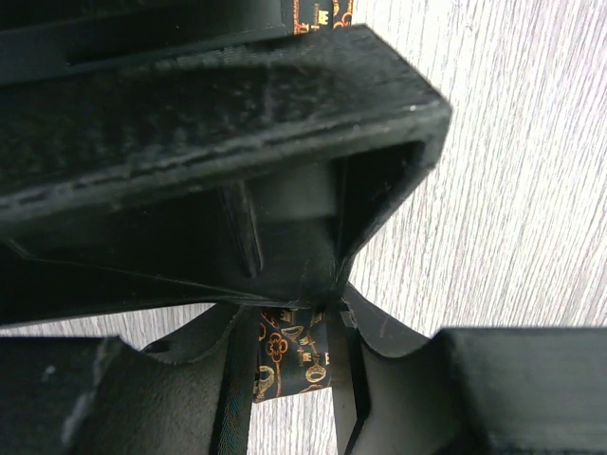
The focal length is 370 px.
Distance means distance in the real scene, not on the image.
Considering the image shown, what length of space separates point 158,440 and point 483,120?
0.152 m

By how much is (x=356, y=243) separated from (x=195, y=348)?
0.039 meters

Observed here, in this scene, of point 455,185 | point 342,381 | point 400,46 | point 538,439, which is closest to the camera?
point 538,439

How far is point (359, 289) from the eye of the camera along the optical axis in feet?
0.551

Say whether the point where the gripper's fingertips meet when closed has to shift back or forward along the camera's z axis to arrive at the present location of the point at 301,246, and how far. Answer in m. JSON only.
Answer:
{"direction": "back", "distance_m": 0.065}

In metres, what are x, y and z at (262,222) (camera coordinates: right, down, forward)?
(-0.008, -0.001, 0.073)

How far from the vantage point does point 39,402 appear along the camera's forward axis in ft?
0.099

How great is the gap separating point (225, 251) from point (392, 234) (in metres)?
0.099

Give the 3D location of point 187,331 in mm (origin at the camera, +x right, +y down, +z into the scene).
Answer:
(-27, 23, 84)

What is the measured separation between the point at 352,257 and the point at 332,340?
34 mm

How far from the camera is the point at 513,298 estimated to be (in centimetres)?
18.0

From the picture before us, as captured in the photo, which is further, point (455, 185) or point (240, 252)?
point (455, 185)

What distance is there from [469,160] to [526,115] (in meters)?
0.028

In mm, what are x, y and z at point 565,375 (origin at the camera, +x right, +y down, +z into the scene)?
(23, 13, 33)

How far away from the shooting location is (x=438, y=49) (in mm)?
135

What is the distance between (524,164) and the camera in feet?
0.510

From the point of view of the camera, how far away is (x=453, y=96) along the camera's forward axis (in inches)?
5.58

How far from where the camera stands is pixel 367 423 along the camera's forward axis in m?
0.070

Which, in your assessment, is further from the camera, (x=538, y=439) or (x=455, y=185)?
(x=455, y=185)

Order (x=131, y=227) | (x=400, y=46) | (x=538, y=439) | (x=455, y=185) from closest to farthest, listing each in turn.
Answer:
(x=538, y=439), (x=131, y=227), (x=400, y=46), (x=455, y=185)

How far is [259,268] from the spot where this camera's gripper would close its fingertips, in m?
0.065

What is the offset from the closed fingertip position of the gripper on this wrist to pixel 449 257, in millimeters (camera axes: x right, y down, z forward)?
(69, -6, 18)

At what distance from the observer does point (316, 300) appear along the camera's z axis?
0.355 feet

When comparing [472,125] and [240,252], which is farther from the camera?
[472,125]

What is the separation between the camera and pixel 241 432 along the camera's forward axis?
8.9 centimetres

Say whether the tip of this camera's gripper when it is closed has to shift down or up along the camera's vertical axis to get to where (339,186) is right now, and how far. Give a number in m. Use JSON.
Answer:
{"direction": "up", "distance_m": 0.026}
